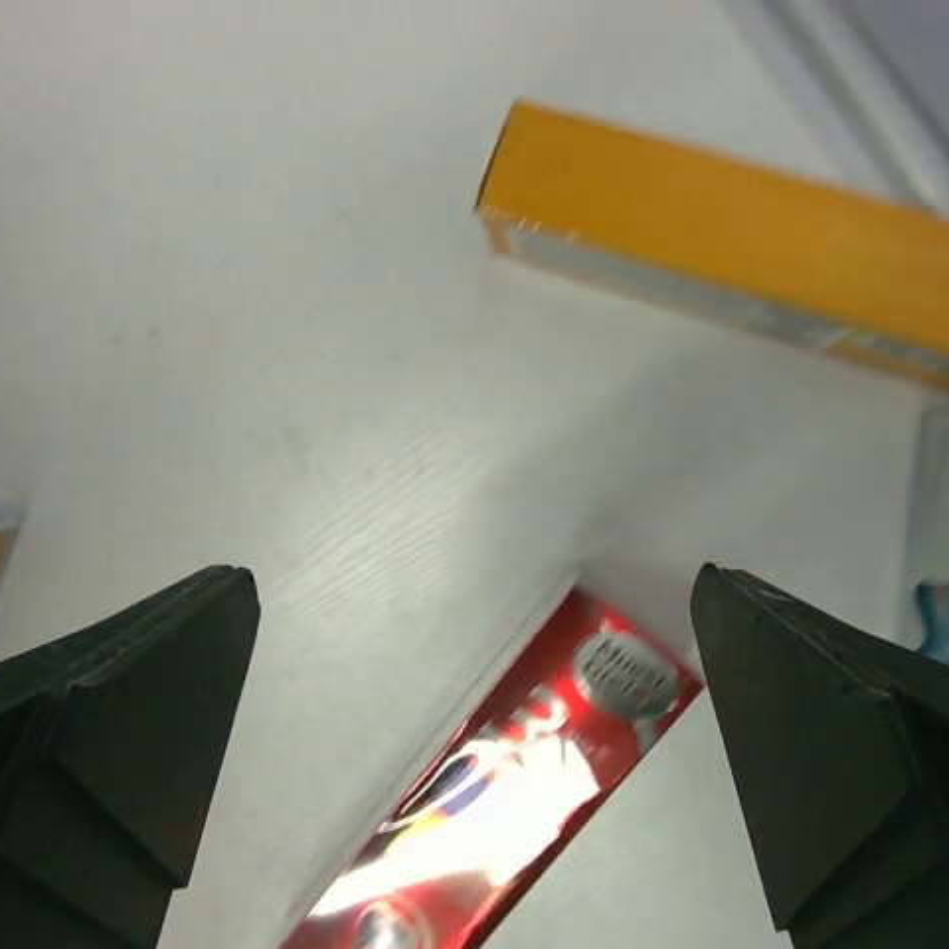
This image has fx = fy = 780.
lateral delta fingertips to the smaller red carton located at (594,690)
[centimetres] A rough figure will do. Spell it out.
Right by four centimetres
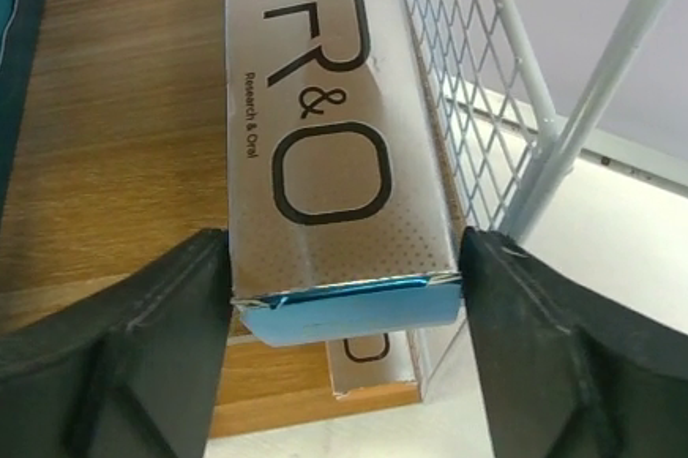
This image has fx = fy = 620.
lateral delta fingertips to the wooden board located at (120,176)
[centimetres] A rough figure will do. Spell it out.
Left by seven centimetres
